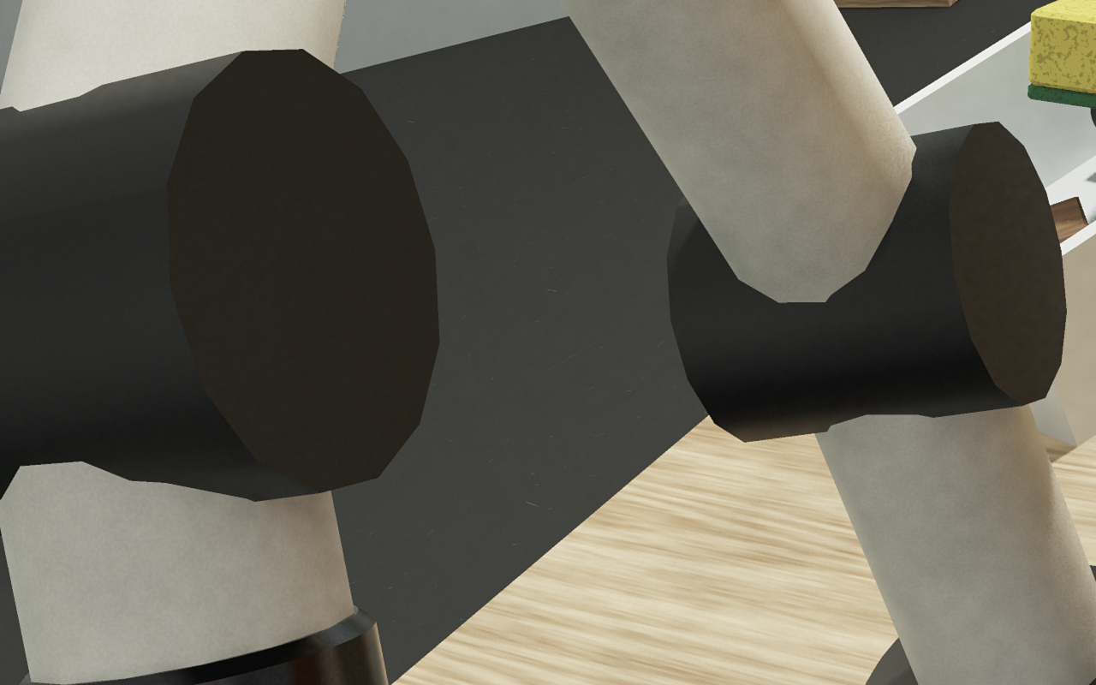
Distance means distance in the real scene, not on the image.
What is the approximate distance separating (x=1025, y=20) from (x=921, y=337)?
2750 millimetres

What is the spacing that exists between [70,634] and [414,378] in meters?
0.085

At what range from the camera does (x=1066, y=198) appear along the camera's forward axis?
1.284 meters

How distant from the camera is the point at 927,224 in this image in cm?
81.0

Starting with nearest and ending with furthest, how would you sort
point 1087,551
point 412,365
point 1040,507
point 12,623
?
point 412,365, point 1040,507, point 1087,551, point 12,623

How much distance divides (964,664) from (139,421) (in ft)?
1.422

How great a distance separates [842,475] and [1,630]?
7.784 ft

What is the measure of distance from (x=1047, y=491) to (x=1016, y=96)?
43.8cm

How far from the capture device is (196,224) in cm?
51.1

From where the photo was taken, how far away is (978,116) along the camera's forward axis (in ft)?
4.186

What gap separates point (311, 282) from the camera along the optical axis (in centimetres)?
53.9

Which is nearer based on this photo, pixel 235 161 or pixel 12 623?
pixel 235 161

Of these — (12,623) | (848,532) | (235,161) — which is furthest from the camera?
(12,623)

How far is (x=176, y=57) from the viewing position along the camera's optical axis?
1.808ft

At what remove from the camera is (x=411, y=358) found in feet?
1.850

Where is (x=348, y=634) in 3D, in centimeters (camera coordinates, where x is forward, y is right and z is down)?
(55.2, -3.9, 5.7)

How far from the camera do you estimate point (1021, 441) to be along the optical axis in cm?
86.6

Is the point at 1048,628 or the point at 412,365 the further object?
the point at 1048,628

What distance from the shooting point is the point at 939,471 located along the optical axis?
0.855 meters

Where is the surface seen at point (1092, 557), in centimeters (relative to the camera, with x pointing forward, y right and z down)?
(102.5, 19.9, 7.9)

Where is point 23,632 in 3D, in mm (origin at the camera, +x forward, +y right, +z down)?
(553, -103, 57)

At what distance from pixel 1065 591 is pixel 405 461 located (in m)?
2.232

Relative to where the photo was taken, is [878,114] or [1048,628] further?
[1048,628]
